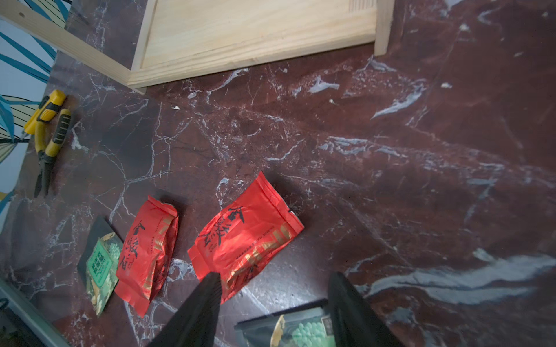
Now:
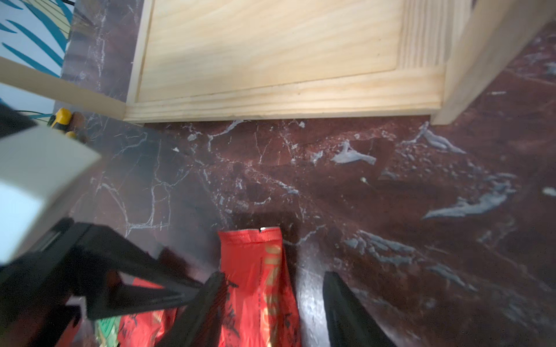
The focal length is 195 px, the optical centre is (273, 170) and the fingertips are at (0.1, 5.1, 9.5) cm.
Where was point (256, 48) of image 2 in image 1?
[250, 13]
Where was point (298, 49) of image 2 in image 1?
[281, 10]
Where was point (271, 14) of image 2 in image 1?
out of view
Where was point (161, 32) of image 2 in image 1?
[166, 11]
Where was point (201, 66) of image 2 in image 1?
[202, 32]
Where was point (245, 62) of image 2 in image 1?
[240, 23]
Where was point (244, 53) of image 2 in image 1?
[240, 17]
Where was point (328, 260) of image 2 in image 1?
[306, 164]
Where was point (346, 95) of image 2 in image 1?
[316, 34]
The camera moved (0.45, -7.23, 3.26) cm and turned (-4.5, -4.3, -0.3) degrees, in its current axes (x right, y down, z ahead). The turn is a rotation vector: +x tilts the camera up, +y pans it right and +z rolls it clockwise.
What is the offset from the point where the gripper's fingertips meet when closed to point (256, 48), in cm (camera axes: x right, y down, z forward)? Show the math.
Match in image 1: (250, 13)
Lens distortion: small, but non-square pixels can throw off triangulation
Estimated depth ~ 14.9 cm
Right of the camera ~ -1.3 cm
Down from the camera ~ -8.7 cm
From the fingertips = (right, down, depth) - fingertips = (-1.3, -8.7, 14.9) - (0.1, 5.1, 9.5) = (-1.4, -13.8, 5.4) cm
If I closed now, would that point be between the fingertips? no
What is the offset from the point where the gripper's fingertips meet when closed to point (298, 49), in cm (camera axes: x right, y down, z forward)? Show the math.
Match in image 1: (281, 10)
Lens distortion: small, but non-square pixels can throw off triangulation
Estimated depth ~ 13.1 cm
Right of the camera ~ 1.7 cm
Down from the camera ~ -7.6 cm
From the fingertips = (right, down, depth) - fingertips = (1.7, -7.6, 13.1) - (0.1, 5.1, 9.5) = (1.6, -12.7, 3.6) cm
If I closed now, would that point be between the fingertips? no
